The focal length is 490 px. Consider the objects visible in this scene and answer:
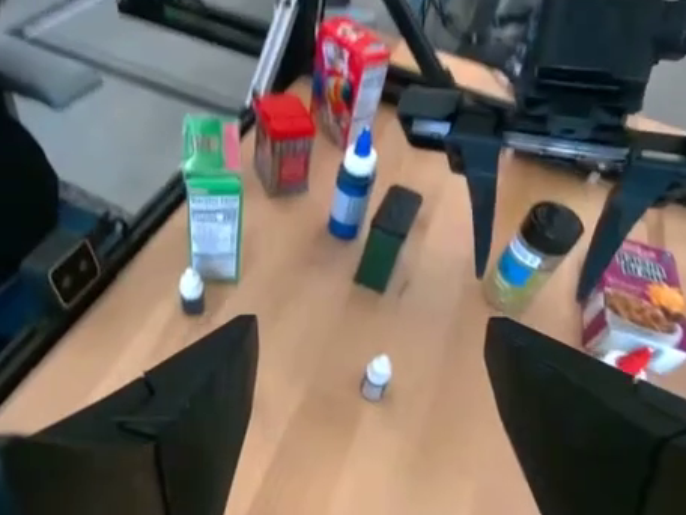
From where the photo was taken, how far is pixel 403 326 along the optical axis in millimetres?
433

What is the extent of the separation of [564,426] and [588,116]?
0.221m

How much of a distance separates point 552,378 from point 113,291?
1.316ft

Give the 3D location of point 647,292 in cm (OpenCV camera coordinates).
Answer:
(27.5, 3.2, 44.6)

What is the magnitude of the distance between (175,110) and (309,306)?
166.4 cm

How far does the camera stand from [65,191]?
73.0 centimetres

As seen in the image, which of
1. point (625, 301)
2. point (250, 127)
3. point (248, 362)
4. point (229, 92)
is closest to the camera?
point (248, 362)

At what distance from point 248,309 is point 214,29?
1.508 ft

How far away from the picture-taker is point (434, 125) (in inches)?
10.85

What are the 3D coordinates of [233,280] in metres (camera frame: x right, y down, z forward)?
(-0.096, 0.020, 0.430)

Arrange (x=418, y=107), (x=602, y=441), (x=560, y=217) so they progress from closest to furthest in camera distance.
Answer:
(x=602, y=441) → (x=418, y=107) → (x=560, y=217)

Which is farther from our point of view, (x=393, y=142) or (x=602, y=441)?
(x=393, y=142)

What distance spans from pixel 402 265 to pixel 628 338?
20.3 cm

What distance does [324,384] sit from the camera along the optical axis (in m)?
0.386

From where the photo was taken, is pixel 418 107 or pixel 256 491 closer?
pixel 418 107

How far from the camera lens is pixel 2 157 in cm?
54.4

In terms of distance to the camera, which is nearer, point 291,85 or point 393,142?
point 393,142

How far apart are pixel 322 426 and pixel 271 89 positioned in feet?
1.414

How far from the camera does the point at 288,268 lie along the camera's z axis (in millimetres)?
454

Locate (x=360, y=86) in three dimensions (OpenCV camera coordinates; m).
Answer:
(0.018, -0.180, 0.513)

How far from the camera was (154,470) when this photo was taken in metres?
0.057

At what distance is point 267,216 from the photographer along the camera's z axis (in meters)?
0.493

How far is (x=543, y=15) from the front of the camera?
0.219 metres
